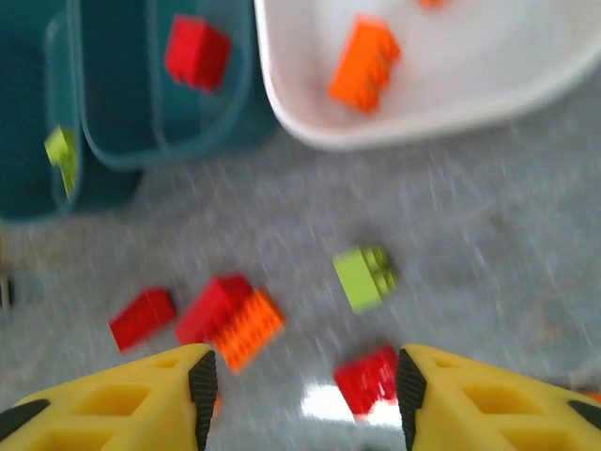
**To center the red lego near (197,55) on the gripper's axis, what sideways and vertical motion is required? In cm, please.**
7.9 cm to the left, 6.5 cm up

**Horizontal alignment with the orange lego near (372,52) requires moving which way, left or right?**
right

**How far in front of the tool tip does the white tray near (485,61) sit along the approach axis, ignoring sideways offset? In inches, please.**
6.2 in

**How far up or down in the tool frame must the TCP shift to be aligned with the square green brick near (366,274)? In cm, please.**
4.8 cm down

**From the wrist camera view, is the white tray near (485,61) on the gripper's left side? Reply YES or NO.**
NO

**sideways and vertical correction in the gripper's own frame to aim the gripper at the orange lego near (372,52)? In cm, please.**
3.8 cm to the right, 6.9 cm up

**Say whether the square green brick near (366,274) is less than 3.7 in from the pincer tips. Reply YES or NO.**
NO

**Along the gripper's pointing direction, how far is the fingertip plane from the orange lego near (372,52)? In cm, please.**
15.9 cm

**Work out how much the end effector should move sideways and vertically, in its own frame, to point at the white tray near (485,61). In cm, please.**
10.2 cm to the right, 6.4 cm up

